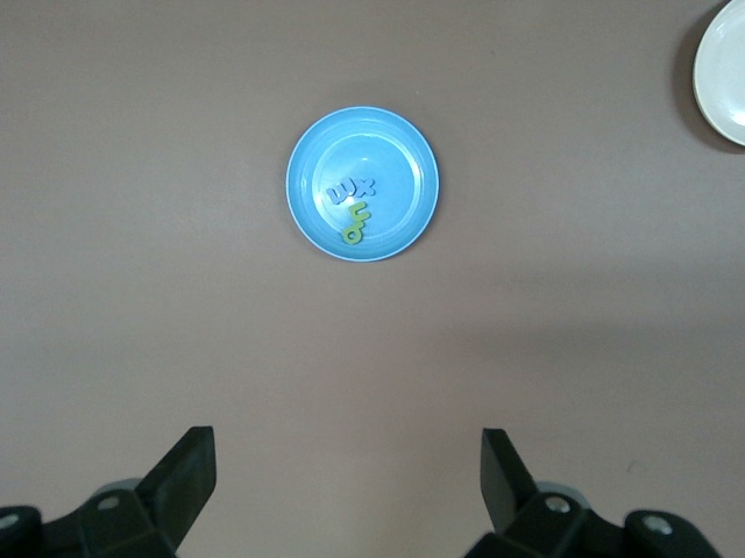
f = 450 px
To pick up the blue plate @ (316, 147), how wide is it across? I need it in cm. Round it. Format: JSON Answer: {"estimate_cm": 20}
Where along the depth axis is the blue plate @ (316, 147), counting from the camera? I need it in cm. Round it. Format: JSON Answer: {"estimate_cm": 59}
